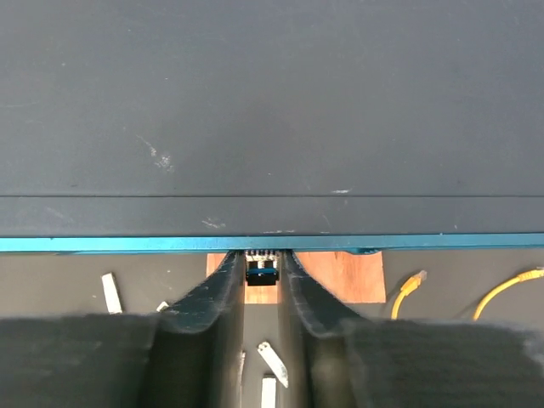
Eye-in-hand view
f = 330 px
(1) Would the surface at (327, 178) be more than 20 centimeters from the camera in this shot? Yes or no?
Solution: No.
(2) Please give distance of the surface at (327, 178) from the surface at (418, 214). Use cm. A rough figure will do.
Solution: 4 centimeters.
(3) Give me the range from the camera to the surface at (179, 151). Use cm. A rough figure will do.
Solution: 13 centimeters.
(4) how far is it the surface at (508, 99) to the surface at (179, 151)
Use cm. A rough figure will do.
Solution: 15 centimeters.
